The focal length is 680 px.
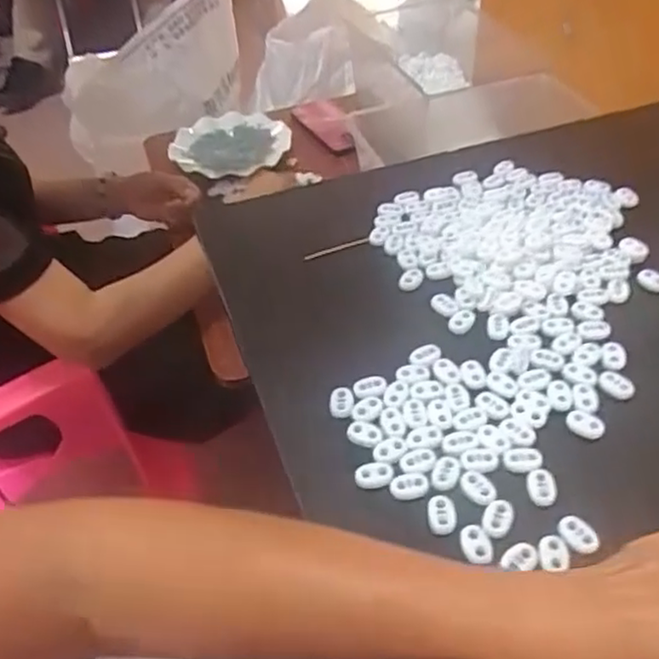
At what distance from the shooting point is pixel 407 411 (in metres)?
0.431

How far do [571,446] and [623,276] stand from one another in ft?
0.543

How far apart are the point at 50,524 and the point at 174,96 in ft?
4.189

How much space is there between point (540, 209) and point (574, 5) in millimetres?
805

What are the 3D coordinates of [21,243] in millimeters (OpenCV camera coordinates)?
(-313, -87, 691)

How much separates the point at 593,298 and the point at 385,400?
7.10 inches

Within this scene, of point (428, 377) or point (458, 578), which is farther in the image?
point (428, 377)

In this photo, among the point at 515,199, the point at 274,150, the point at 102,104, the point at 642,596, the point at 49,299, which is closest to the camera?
the point at 642,596

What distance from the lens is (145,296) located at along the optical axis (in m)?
0.734

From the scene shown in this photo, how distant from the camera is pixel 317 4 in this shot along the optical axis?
1435 millimetres

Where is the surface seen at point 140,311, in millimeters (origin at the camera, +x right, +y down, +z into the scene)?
(-204, -20, 733)

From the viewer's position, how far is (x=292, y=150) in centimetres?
109.1

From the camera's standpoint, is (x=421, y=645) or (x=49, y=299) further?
(x=49, y=299)

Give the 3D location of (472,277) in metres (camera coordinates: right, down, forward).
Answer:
(0.108, -0.039, 0.511)

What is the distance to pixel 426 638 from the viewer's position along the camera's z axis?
0.265 m

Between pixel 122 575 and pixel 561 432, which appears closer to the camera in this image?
pixel 122 575

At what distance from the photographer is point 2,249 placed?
679mm

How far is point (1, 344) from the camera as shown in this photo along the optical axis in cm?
76.6

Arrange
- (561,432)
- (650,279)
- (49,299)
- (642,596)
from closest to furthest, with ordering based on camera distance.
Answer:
(642,596) < (561,432) < (650,279) < (49,299)

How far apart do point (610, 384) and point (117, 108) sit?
1.243m

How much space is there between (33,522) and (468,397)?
0.263m

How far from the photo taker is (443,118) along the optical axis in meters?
0.922

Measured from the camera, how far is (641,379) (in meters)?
0.447
